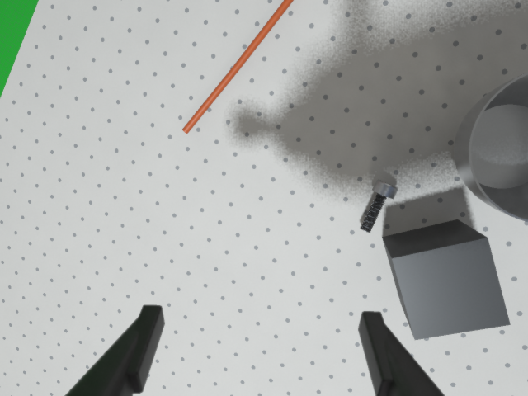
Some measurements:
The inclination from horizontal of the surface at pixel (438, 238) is 90°.
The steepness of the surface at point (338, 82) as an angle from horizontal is 0°.
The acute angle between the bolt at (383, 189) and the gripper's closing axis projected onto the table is 69°.
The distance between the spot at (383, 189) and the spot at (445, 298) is 0.07 metres.
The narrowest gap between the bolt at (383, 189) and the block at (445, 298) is 0.01 metres.
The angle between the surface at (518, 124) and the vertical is 90°.
